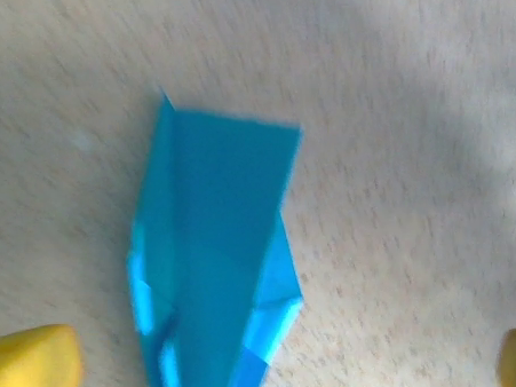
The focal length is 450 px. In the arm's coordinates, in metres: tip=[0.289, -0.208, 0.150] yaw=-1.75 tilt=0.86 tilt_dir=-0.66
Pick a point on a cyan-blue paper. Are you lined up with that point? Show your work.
Cyan-blue paper: pixel (216, 294)
Going straight down, the gripper lands at: (164, 328)
Error right in the image ≈ 0.020 m
Error up in the image ≈ 0.015 m
Image right, in the arm's axes = (cos(yaw), sin(yaw)) = (cos(-1.75), sin(-1.75)) = (-0.178, -0.984)
Image up, in the arm's axes = (-sin(yaw), cos(yaw)) = (0.984, -0.178)
Move = error right × image right + error up × image up = 0.020 × (-0.178, -0.984) + 0.015 × (0.984, -0.178) = (0.011, -0.022) m
Goal = tip + move = (0.289, -0.208) + (0.011, -0.022) = (0.300, -0.230) m
Distance to move = √(0.011² + (-0.022)²) = 0.025 m
Lined up (within 0.02 m)? 0.025 ≥ 0.02, so no
